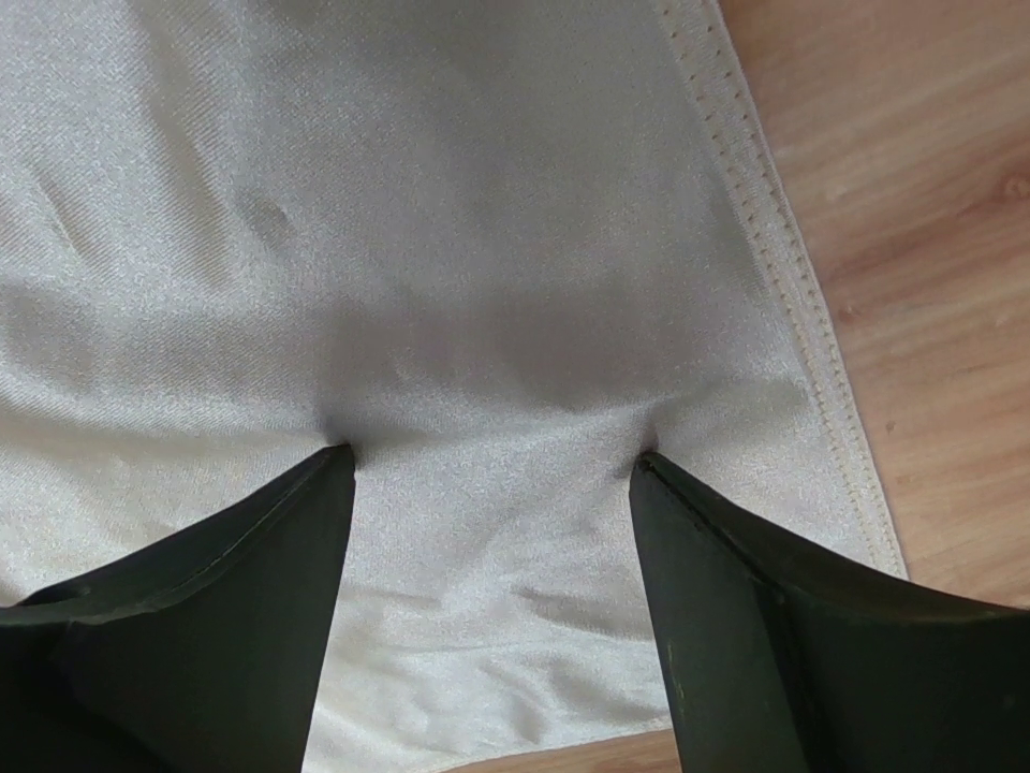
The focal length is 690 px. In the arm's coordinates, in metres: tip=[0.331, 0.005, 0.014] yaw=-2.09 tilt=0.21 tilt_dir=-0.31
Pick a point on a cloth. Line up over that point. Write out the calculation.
Cloth: at (495, 458)
Spot straight below the gripper: (492, 458)
Error right in the picture ≈ 0.000 m
Error up in the picture ≈ -0.001 m
Picture right, in the arm's axes = (cos(yaw), sin(yaw)) = (cos(-2.09), sin(-2.09)) = (-0.496, -0.868)
Picture up, in the arm's axes = (-sin(yaw), cos(yaw)) = (0.868, -0.496)
Move = error right * picture right + error up * picture up = 0.000 * (-0.496, -0.868) + (-0.001) * (0.868, -0.496) = (-0.001, 0.000) m
Target = tip + move = (0.331, 0.005) + (-0.001, 0.000) = (0.330, 0.005) m
Distance to move = sqrt((-0.001)^2 + 0.000^2) = 0.001 m
Lined up before moving (within 0.02 m)? 0.001 < 0.02, so yes
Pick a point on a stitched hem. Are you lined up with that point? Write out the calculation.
Stitched hem: at (783, 274)
Spot straight below the gripper: (492, 458)
Error right in the picture ≈ 0.051 m
Error up in the picture ≈ 0.046 m
Picture right, in the arm's axes = (cos(yaw), sin(yaw)) = (cos(-2.09), sin(-2.09)) = (-0.496, -0.868)
Picture up, in the arm's axes = (-sin(yaw), cos(yaw)) = (0.868, -0.496)
Move = error right * picture right + error up * picture up = 0.051 * (-0.496, -0.868) + 0.046 * (0.868, -0.496) = (0.015, -0.067) m
Target = tip + move = (0.331, 0.005) + (0.015, -0.067) = (0.346, -0.062) m
Distance to move = sqrt(0.015^2 + (-0.067)^2) = 0.069 m
Lined up (within 0.02 m)? 0.069 >= 0.02, so no
